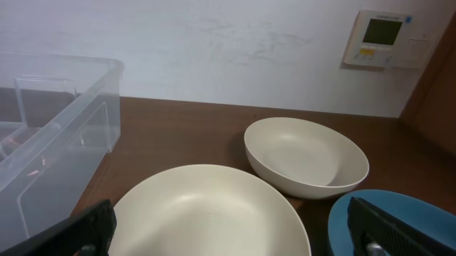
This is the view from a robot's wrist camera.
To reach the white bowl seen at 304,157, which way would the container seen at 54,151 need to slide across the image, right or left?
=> right
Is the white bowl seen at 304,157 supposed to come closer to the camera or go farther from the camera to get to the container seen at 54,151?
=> closer
